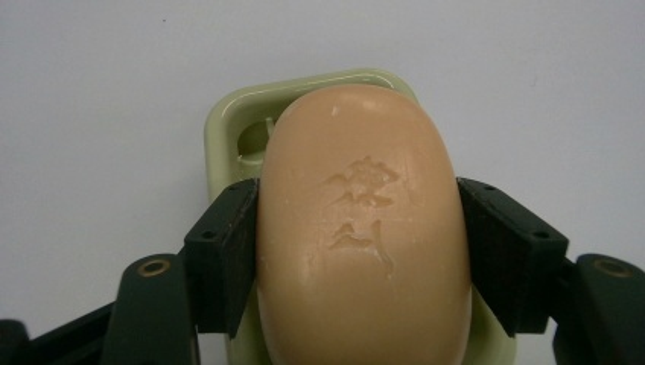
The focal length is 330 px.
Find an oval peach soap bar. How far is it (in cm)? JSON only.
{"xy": [364, 274], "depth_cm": 7.2}
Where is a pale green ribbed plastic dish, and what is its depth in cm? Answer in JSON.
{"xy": [245, 114], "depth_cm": 13.2}
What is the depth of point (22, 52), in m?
0.180
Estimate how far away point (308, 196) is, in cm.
7.9
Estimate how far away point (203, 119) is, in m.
0.163
